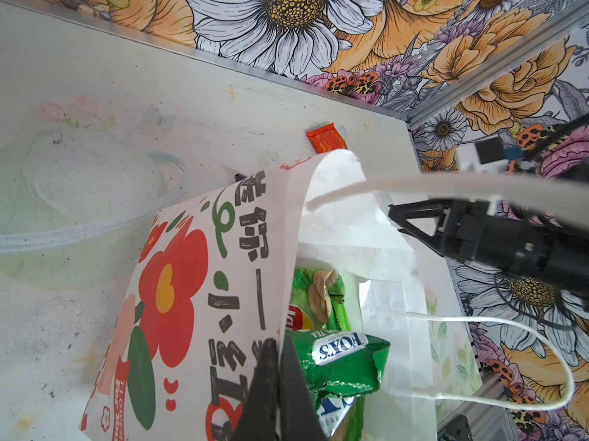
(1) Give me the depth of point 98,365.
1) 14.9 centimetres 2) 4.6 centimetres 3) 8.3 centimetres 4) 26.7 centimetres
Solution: 4)
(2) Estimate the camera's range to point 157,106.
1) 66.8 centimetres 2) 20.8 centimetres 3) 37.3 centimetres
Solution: 3)
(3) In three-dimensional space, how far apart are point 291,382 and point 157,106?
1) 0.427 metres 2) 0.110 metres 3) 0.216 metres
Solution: 1)
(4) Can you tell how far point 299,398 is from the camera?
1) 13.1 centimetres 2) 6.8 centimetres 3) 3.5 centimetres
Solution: 2)
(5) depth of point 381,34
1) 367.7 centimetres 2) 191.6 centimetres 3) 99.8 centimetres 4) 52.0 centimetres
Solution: 4)
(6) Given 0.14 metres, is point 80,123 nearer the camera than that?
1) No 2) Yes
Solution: 1)
